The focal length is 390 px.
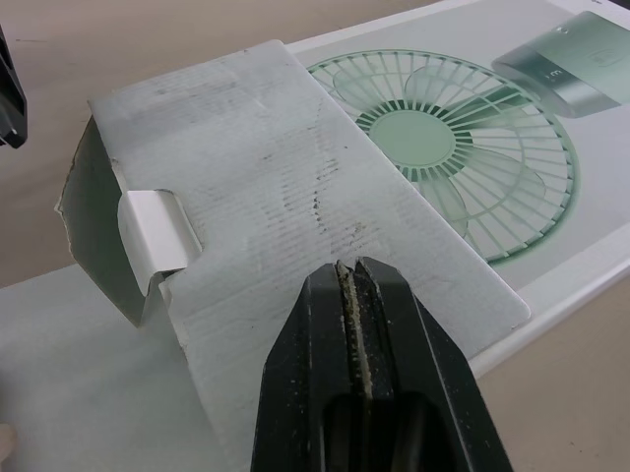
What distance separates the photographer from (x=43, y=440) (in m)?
0.160

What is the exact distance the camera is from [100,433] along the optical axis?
0.529 ft

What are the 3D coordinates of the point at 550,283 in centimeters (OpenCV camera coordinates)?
(6.1, 1.2, 9.9)

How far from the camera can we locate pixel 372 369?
0.062 metres

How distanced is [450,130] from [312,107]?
0.050 meters

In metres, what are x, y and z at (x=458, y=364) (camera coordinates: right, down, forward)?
(0.024, 0.021, 0.064)

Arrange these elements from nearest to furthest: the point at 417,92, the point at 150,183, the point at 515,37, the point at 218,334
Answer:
the point at 218,334, the point at 150,183, the point at 417,92, the point at 515,37

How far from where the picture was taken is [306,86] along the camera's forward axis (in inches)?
5.85

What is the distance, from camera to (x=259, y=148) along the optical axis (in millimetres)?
129

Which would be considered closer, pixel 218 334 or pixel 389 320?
pixel 389 320

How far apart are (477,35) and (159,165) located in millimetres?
147

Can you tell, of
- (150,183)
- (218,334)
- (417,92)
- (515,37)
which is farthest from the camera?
(515,37)

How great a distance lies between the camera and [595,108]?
14.1 centimetres

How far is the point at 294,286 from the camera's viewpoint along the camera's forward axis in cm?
10.0

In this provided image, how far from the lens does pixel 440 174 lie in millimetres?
122

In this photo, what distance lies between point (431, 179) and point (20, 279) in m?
0.212

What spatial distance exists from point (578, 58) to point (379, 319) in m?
0.159

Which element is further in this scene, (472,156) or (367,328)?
(472,156)

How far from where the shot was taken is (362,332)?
0.070m

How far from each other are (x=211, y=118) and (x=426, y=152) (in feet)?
0.250

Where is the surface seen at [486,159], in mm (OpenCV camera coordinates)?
(56, -25, 126)

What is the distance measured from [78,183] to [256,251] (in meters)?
0.072
